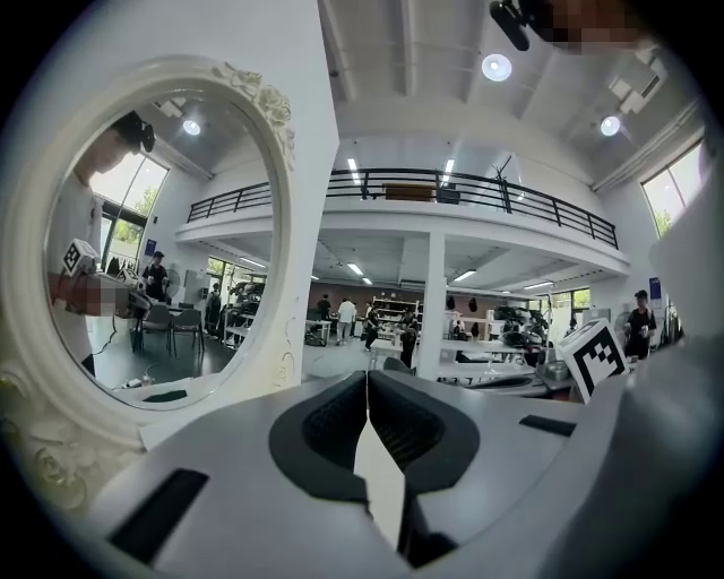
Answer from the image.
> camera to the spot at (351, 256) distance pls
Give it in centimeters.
425.2 cm.
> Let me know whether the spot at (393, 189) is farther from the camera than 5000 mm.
No.
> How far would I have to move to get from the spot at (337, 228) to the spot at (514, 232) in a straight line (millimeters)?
2781 mm.
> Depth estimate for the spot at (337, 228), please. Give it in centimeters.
253.4 cm.
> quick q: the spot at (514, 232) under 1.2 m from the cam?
No.
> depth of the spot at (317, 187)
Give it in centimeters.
58.0 cm.
